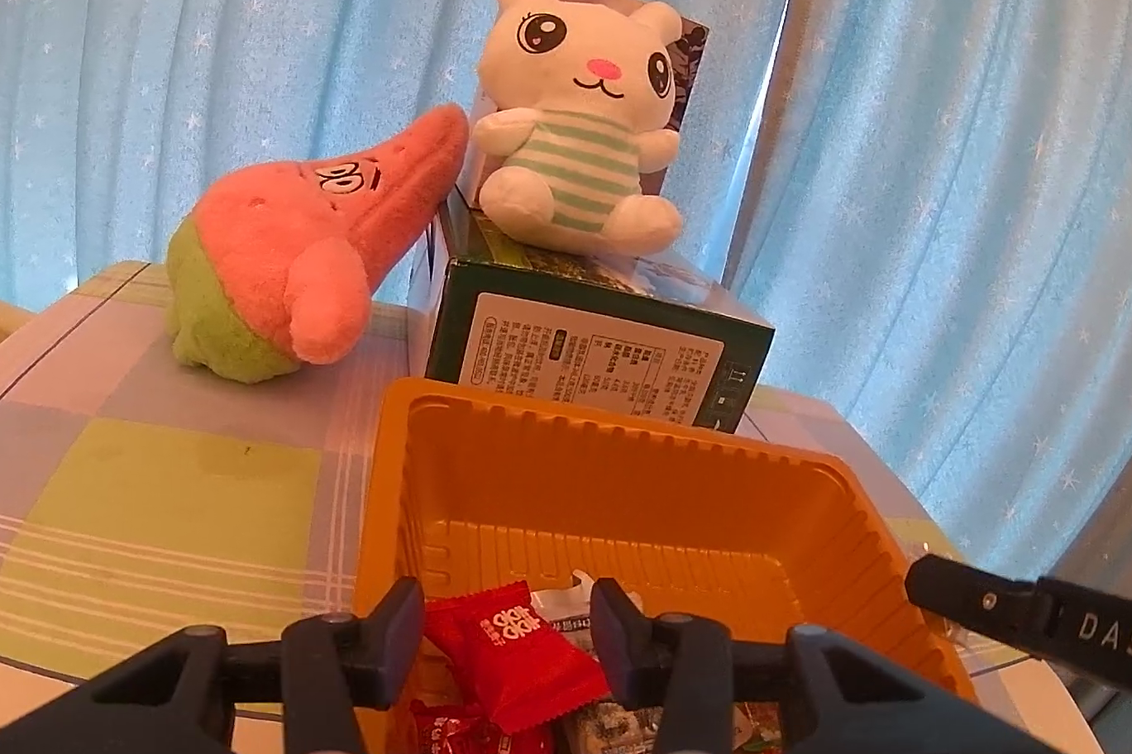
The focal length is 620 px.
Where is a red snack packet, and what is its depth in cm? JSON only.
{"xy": [527, 677], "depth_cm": 19.3}
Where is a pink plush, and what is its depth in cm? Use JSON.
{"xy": [298, 240], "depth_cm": 35.0}
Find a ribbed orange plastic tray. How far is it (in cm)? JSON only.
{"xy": [486, 490], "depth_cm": 31.3}
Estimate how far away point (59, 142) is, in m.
0.684
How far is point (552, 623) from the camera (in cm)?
22.6
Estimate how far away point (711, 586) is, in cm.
32.7
